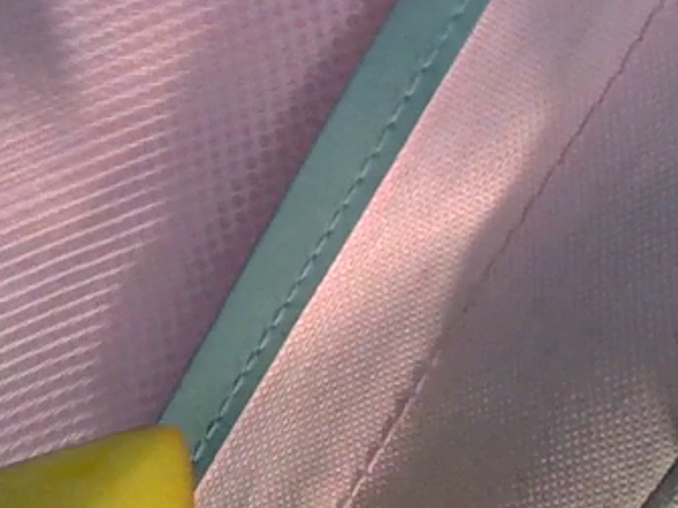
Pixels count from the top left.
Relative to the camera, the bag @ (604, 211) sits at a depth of 9.1cm.
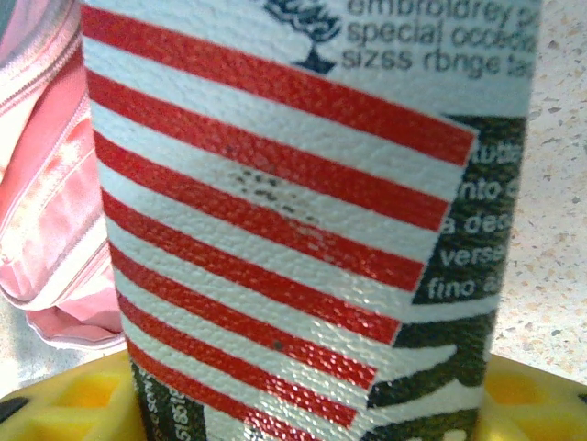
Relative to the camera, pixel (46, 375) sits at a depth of 39.3cm.
